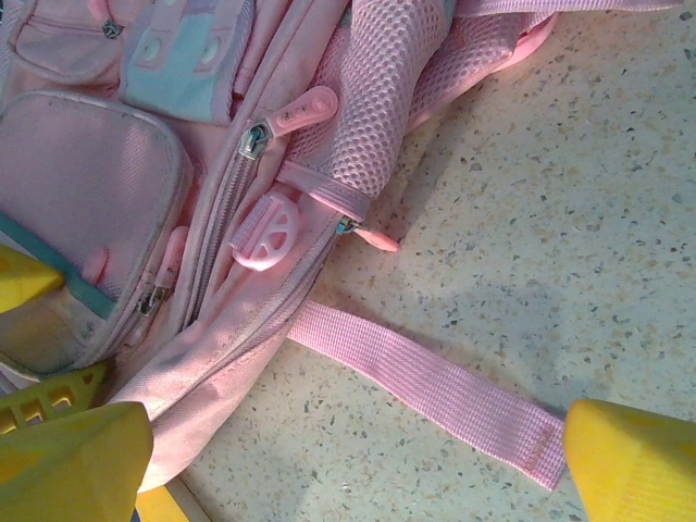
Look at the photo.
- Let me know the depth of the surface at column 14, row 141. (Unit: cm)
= 29.0
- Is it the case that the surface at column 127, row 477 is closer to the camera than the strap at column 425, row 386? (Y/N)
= Y
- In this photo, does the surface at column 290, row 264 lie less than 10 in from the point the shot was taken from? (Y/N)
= Y
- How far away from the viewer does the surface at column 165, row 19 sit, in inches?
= 9.0
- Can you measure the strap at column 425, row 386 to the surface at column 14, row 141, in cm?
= 31.6
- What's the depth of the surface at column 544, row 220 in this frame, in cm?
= 17.2
